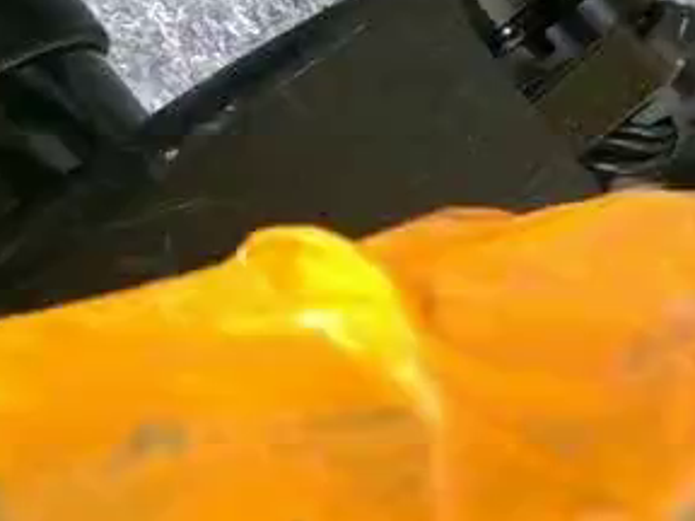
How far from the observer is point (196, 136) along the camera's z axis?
157 mm

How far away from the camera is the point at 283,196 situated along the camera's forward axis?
6.35 inches

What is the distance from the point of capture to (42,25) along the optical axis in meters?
0.16

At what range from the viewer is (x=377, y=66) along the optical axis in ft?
0.60

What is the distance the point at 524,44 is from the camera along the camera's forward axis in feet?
0.73

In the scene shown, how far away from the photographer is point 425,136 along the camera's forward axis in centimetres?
18.4

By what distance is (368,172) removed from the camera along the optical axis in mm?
173
